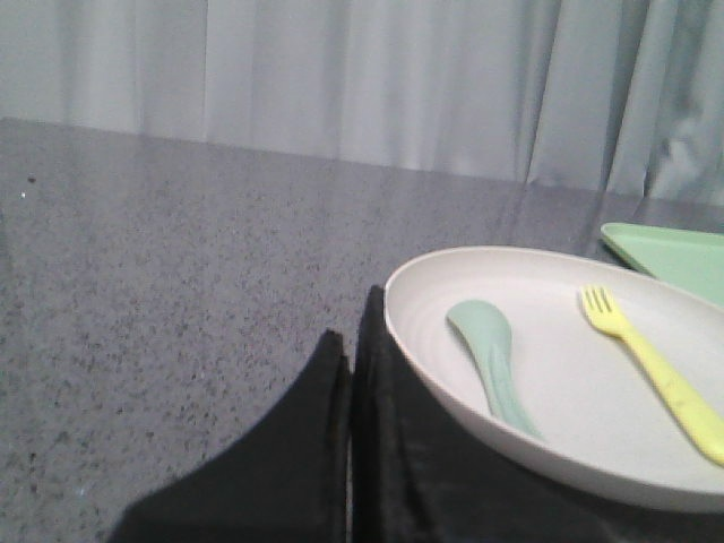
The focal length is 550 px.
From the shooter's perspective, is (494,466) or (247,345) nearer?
(494,466)

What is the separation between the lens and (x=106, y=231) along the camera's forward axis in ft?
1.411

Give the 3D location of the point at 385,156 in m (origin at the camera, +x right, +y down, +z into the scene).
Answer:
(0.031, -0.124, 0.765)

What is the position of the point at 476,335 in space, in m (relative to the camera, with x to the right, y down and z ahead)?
(0.064, 0.050, 0.313)

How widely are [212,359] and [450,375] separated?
12.5cm

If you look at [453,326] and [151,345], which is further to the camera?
[453,326]

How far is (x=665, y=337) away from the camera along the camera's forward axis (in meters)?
0.359

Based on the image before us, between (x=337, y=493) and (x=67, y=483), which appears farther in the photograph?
(x=67, y=483)

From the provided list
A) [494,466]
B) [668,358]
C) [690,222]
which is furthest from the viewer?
[690,222]

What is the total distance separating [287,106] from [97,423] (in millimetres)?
565

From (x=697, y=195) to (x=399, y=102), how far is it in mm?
434

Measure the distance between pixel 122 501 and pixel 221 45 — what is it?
620 millimetres

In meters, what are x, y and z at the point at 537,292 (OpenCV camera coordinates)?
(0.125, 0.033, 0.399)

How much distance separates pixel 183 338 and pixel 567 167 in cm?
61.5

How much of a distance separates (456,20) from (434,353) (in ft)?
1.708

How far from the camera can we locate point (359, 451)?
0.100 m

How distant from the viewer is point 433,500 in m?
0.063

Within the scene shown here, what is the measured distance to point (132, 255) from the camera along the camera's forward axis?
39.6cm

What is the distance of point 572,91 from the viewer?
28.32 inches

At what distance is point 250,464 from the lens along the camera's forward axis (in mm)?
69

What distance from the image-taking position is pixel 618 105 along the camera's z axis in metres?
0.733

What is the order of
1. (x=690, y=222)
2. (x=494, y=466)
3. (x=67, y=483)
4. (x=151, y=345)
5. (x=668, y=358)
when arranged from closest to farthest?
(x=494, y=466) < (x=67, y=483) < (x=151, y=345) < (x=668, y=358) < (x=690, y=222)

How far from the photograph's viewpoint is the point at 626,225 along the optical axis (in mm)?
569
